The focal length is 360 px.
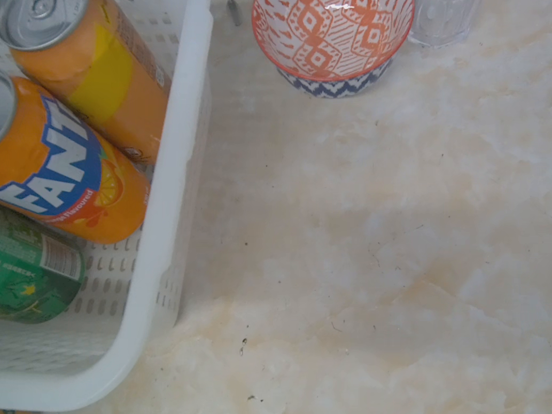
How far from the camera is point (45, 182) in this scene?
0.705 feet

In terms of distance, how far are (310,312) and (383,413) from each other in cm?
7.8

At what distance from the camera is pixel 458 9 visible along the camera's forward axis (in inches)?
10.44

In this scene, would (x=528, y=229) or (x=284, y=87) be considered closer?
(x=528, y=229)

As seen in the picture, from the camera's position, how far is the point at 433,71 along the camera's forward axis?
293 millimetres

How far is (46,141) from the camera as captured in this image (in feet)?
0.687

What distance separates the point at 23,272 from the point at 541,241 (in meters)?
0.339

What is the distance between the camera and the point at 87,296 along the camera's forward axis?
288 mm

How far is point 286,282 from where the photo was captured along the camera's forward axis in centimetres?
26.1

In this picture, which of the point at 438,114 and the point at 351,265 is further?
the point at 438,114

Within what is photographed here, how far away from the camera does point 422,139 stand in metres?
0.275

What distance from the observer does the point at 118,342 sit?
16.4cm

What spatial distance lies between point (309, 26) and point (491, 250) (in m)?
0.223

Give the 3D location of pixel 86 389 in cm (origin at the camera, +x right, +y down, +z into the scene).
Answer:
(-7.9, 7.3, 15.9)

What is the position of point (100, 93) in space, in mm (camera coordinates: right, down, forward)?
(-100, -60, 235)

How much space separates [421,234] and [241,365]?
156 mm

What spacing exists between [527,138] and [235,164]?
22.8 centimetres

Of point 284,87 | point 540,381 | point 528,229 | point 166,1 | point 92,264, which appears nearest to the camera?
point 540,381

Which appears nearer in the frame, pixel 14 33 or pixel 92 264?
pixel 14 33

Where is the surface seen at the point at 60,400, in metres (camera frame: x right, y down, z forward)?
(-0.090, 0.077, 0.160)

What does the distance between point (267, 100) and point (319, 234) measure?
0.392 ft

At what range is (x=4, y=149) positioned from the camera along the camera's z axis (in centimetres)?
19.8

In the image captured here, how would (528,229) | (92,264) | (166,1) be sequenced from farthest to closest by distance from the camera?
(92,264), (166,1), (528,229)
